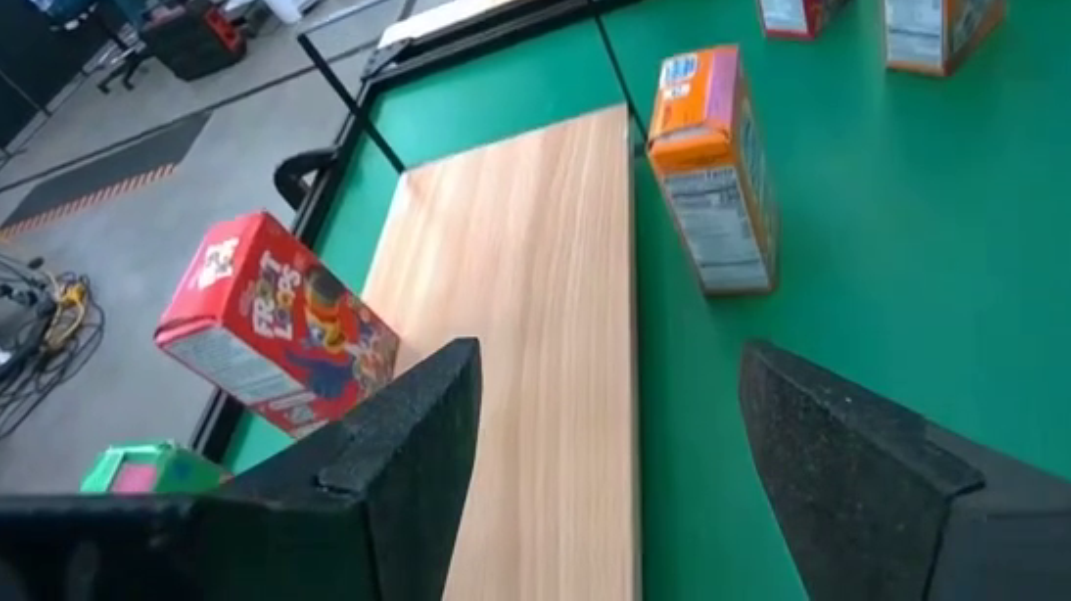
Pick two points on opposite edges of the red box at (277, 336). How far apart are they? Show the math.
Real size ≈ 7.8 cm
Edges: (237, 397), (324, 267)
Apparent size = sqrt((324 - 237)^2 + (397 - 267)^2) = 156 px
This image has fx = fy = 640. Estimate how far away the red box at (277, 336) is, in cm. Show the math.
Depth = focal length * real size / apparent size = 640 * 7.8 / 156 = 32.0 cm
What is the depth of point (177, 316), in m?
0.28
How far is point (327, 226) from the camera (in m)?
0.61
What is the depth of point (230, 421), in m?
0.47
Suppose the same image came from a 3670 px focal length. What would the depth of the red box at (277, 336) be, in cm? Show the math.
Depth = focal length * real size / apparent size = 3670 * 7.8 / 156 = 183.5 cm
